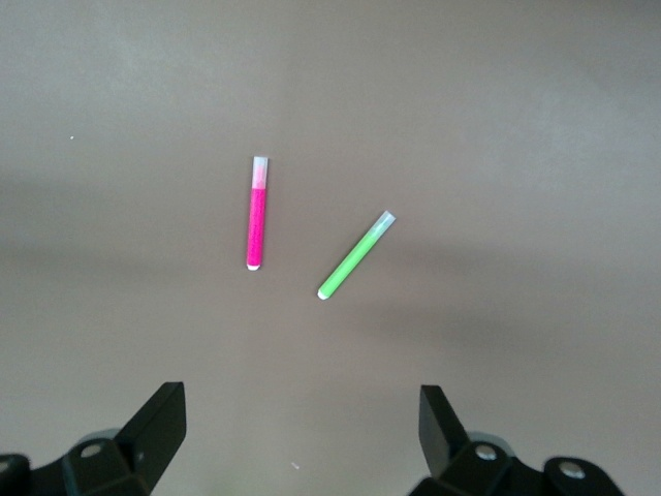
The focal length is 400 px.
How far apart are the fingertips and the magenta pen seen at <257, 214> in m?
0.325

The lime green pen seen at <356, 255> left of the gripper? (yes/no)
No

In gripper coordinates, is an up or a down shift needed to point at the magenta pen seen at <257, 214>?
up

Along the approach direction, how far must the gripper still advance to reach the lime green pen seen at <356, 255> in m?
0.319

